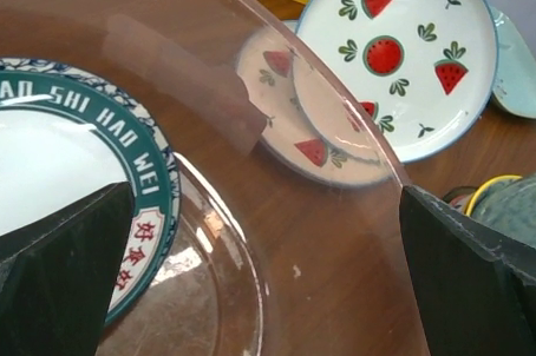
Operator: Estimate the distance from the fingertips to the dark-rimmed plate near <23, 175>.
Robot: ~23 centimeters
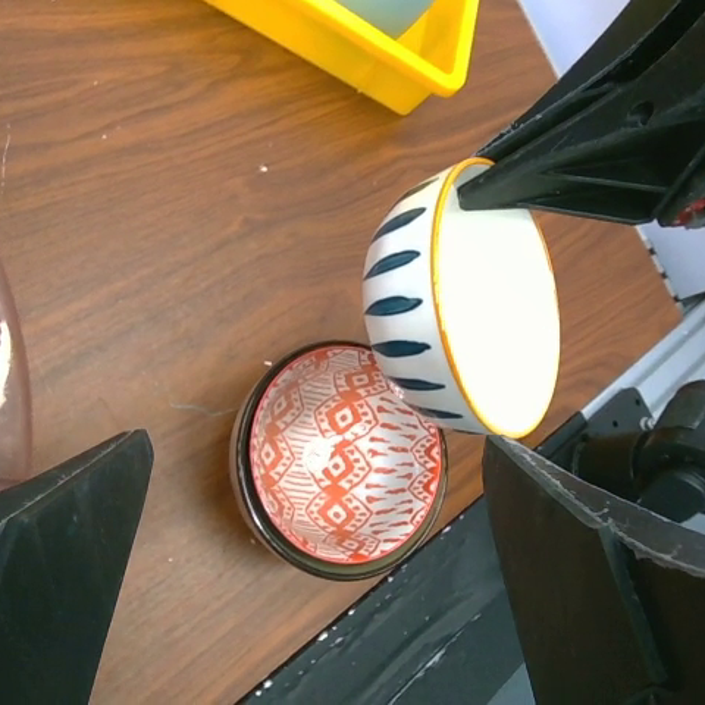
Operator: Estimate the distance from the fingertips to the red-patterned bowl near <340, 458>.
Robot: ~22 centimeters
